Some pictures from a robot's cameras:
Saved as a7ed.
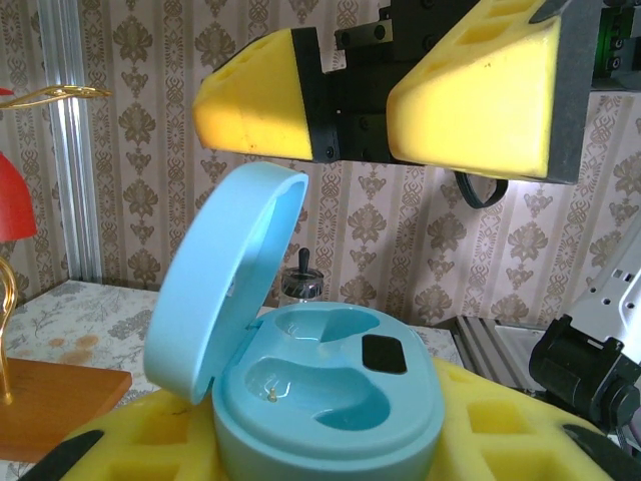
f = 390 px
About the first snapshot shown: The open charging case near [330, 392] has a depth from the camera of 69 mm.
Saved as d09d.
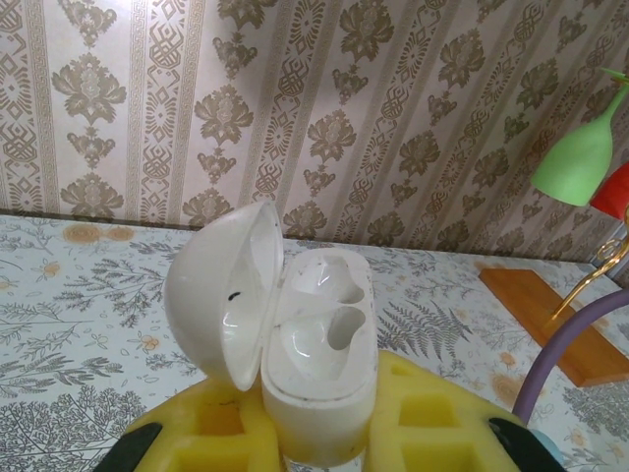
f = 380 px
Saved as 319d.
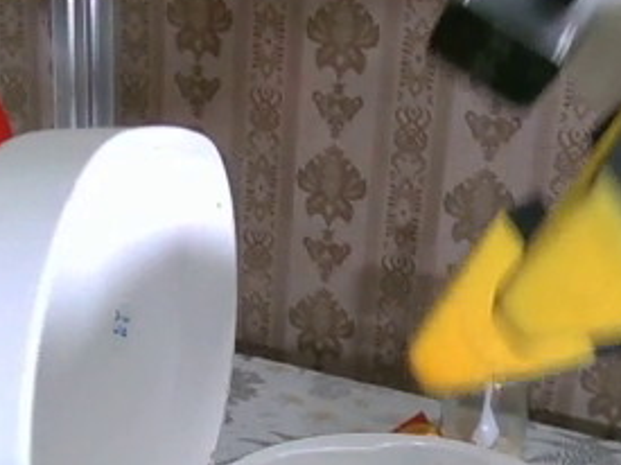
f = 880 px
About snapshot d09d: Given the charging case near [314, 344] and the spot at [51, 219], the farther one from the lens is the spot at [51, 219].
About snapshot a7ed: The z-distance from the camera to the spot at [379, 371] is 69 mm.
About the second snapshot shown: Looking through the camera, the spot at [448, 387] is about 71 mm away.
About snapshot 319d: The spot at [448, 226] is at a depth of 774 mm.
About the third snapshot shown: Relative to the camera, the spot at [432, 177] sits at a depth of 769 mm.
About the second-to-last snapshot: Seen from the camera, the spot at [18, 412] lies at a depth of 282 mm.
